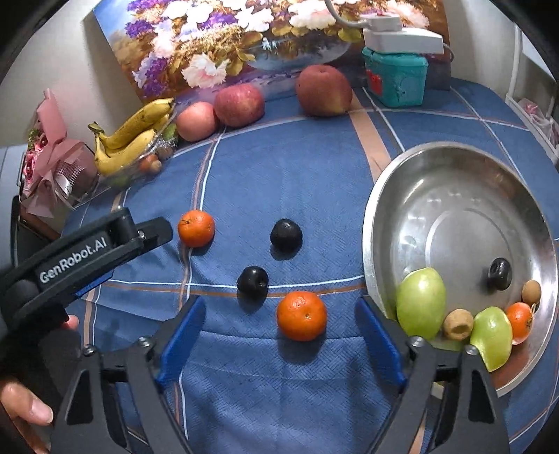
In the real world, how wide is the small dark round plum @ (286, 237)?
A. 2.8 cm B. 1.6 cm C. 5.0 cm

A. 2.8 cm

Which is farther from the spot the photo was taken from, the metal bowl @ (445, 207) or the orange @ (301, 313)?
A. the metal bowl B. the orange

A. the metal bowl

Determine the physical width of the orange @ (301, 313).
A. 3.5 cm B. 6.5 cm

A. 3.5 cm

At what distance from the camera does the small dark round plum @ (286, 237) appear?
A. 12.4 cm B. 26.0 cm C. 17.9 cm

C. 17.9 cm

